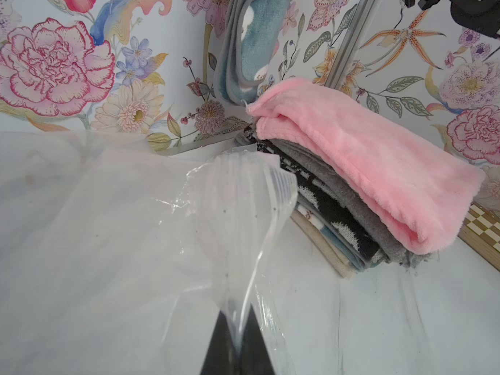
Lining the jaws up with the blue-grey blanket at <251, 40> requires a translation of 0.7 inches to the right and 3.6 inches up.
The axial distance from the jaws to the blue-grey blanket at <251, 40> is 12.5 inches.
